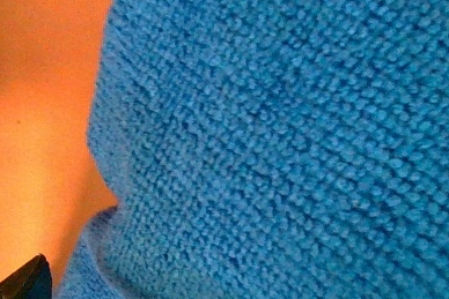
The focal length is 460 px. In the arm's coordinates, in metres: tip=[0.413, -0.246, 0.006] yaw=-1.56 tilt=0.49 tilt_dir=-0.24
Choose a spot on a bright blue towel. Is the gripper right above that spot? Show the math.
Bright blue towel: at (324, 163)
Spot straight below the gripper: (233, 271)
Gap right in the picture ≈ 0.006 m
Gap up in the picture ≈ 0.026 m
Picture right, in the arm's axes = (cos(yaw), sin(yaw)) = (cos(-1.56), sin(-1.56)) = (0.011, -1.000)
Picture up, in the arm's axes = (-sin(yaw), cos(yaw)) = (1.000, 0.011)
Move = gap right × picture right + gap up × picture up = 0.006 × (0.011, -1.000) + 0.026 × (1.000, 0.011) = (0.026, -0.006) m
Target = tip + move = (0.413, -0.246) + (0.026, -0.006) = (0.439, -0.252) m
Length of the move = √(0.026² + (-0.006)²) = 0.027 m
Lined up (within 0.02 m)? 0.027 ≥ 0.02, so no
